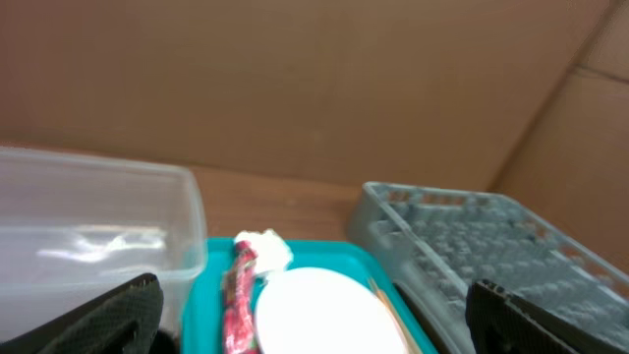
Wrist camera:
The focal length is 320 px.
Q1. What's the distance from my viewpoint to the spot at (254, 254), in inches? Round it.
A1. About 16 in

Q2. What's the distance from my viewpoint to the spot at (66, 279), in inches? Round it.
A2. About 13 in

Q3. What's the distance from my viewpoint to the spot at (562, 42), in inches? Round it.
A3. About 32 in

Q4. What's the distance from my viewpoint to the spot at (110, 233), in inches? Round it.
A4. About 16 in

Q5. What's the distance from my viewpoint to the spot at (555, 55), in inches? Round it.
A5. About 33 in

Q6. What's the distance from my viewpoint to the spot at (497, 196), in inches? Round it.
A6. About 32 in

